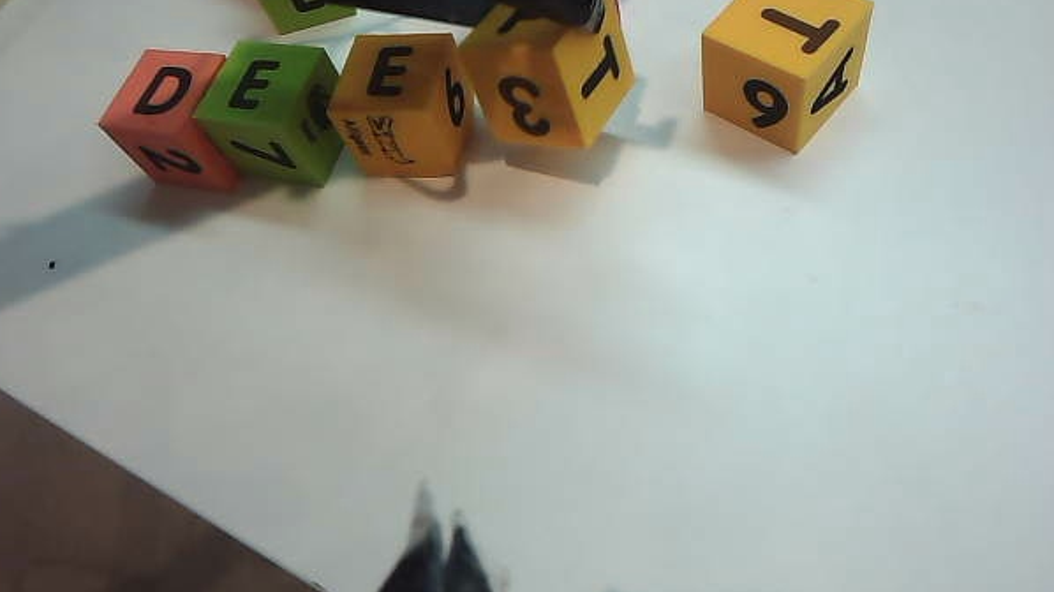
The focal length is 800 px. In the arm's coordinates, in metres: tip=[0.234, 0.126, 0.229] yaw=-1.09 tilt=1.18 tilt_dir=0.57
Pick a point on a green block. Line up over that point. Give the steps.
Green block: at (263, 111)
Spot straight below the gripper: below the image
Error right in the image ≈ -0.150 m
Error up in the image ≈ 0.233 m
Image right, in the arm's axes = (cos(yaw), sin(yaw)) = (cos(-1.09), sin(-1.09)) = (0.462, -0.887)
Image up, in the arm's axes = (-sin(yaw), cos(yaw)) = (0.887, 0.462)
Move = error right × image right + error up × image up = -0.150 × (0.462, -0.887) + 0.233 × (0.887, 0.462) = (0.137, 0.241) m
New position = tip + move = (0.234, 0.126) + (0.137, 0.241) = (0.371, 0.367) m
Length of the move = √(0.137² + 0.241²) = 0.277 m
Already lined up (within 0.02 m)? 0.277 ≥ 0.02, so no
